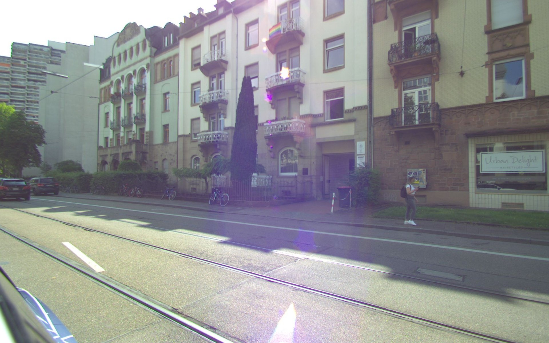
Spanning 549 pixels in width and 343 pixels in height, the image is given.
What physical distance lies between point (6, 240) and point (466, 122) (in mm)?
18398

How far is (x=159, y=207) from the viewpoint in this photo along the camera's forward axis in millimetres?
16655

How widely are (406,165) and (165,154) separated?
24.2 metres

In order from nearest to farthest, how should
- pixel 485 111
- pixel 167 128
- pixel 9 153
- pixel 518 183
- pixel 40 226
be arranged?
1. pixel 40 226
2. pixel 485 111
3. pixel 518 183
4. pixel 167 128
5. pixel 9 153

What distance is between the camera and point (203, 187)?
2641 centimetres

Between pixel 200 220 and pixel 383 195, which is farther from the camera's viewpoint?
pixel 383 195

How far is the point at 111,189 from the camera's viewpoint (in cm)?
2525

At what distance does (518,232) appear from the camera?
826 cm

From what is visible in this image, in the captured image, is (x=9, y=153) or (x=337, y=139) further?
(x=9, y=153)

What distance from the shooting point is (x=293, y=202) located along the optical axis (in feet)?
56.7

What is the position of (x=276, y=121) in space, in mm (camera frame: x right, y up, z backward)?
(434, 3359, -19997)

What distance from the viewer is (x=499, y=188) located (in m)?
13.6

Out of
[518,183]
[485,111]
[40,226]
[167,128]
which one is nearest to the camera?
[40,226]

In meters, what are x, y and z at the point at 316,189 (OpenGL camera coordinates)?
(3.13, -1.22, -19.34)

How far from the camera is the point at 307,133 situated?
1976 centimetres

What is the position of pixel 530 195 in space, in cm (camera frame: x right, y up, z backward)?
(1179, -111, -1291)

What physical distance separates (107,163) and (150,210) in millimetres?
25053

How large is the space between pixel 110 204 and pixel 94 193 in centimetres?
992

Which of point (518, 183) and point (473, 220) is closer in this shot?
point (473, 220)

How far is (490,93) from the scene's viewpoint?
13911mm

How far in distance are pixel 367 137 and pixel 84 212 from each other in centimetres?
1554

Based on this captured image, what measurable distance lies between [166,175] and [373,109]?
20.3 m

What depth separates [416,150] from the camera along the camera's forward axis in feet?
51.9
